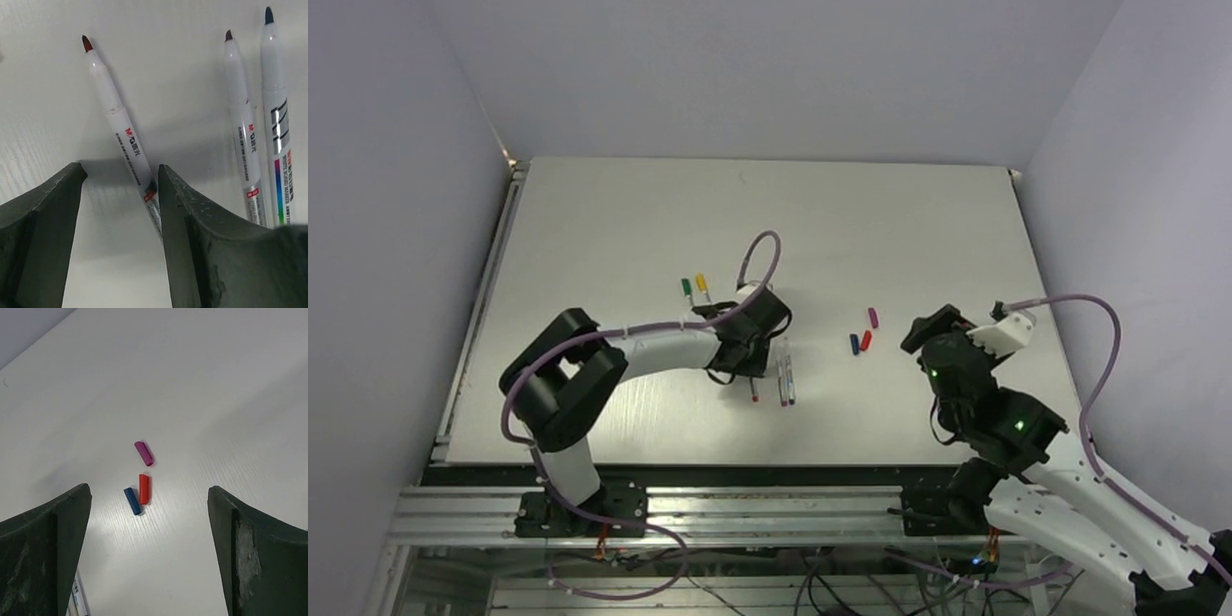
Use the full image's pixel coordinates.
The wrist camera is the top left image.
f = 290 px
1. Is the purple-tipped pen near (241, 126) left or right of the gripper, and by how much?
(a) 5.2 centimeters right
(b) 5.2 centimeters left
(a) 5.2 centimeters right
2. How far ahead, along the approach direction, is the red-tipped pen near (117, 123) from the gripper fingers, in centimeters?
1.2 centimeters
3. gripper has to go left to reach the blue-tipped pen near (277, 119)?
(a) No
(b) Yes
(a) No
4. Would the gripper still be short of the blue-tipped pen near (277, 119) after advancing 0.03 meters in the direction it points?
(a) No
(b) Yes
(a) No
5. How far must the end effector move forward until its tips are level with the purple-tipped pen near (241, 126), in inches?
0.4 inches
